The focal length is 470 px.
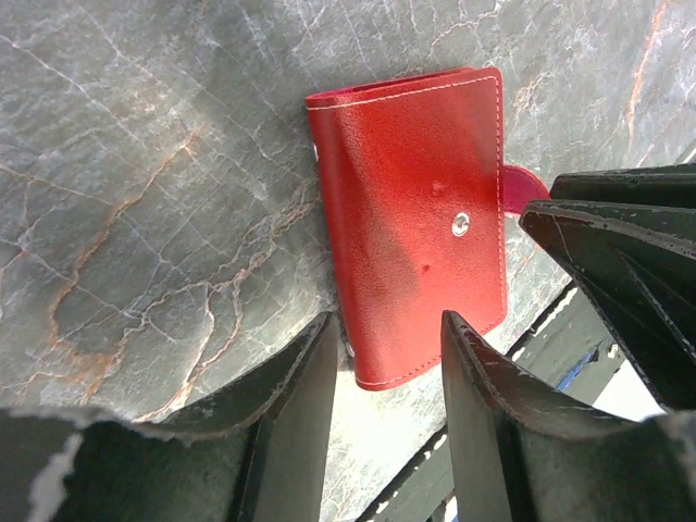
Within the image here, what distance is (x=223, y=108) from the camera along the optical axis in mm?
132

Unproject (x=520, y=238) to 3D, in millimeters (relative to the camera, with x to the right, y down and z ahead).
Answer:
(87, -11, 229)

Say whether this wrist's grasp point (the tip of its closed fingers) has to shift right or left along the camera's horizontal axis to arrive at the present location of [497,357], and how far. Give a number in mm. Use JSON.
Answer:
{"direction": "right", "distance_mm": 20}

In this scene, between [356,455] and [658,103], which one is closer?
[356,455]

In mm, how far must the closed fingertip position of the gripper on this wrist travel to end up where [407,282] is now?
22

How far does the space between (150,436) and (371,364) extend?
13.2cm

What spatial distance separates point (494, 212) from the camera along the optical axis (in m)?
0.178

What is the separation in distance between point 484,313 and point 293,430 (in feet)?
0.422

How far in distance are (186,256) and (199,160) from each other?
0.088 feet

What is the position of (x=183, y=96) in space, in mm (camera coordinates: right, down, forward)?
(-42, -42, 125)

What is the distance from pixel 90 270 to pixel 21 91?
0.042m

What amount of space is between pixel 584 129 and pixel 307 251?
173 millimetres

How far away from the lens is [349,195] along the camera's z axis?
145 mm

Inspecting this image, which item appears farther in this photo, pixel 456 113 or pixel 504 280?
pixel 504 280

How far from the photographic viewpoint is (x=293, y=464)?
0.082m

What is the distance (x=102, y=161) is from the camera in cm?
11.9

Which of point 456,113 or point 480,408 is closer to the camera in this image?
point 480,408

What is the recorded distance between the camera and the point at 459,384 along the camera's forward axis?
0.098m

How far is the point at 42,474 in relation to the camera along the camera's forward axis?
33mm

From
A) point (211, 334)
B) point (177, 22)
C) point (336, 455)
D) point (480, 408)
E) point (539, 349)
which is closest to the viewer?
point (480, 408)

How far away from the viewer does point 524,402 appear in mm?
76

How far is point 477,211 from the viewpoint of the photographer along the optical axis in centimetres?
17.3

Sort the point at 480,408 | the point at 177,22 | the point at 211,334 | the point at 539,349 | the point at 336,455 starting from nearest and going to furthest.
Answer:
the point at 480,408, the point at 177,22, the point at 211,334, the point at 336,455, the point at 539,349

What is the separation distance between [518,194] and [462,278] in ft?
0.133

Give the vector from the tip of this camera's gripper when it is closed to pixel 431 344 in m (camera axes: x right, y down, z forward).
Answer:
(0.020, 0.013, 0.031)

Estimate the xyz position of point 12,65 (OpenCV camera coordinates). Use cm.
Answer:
(-7.0, -4.1, 10.6)

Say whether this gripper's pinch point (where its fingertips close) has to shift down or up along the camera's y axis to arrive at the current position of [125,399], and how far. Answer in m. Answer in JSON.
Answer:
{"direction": "down", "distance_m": 0.020}
